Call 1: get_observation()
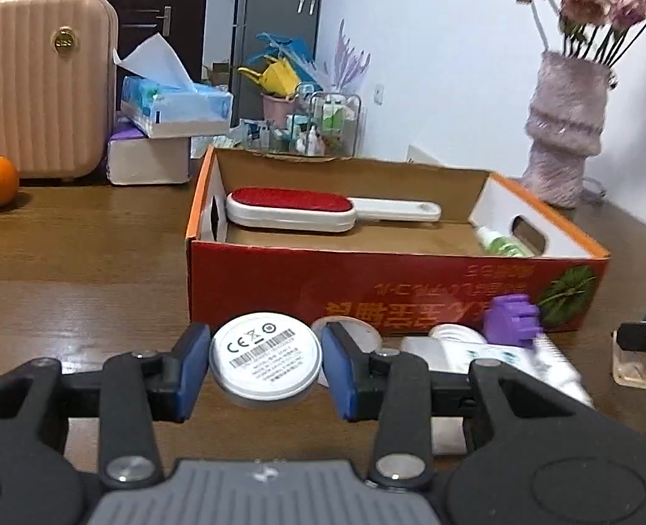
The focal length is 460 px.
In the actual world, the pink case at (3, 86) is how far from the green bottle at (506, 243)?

56.5 centimeters

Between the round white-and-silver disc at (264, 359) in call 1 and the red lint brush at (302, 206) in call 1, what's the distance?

32.2 centimeters

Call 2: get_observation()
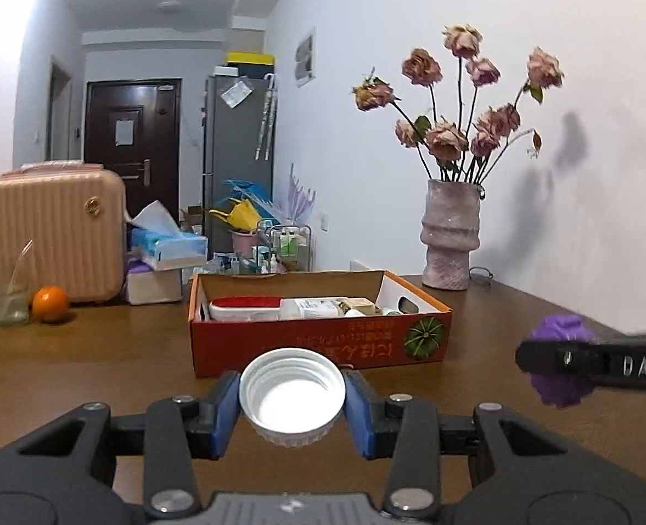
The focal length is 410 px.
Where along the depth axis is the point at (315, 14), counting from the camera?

220.9 centimeters

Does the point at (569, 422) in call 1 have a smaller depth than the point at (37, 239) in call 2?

Yes

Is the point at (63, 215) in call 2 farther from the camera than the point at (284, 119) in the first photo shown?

No

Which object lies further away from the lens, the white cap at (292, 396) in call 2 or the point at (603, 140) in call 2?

The point at (603, 140) in call 2

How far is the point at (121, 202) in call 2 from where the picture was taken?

64.7 centimeters

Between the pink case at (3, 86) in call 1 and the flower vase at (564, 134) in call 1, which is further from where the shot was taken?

The flower vase

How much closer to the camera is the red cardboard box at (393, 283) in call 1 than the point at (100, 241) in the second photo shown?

32.4 centimeters

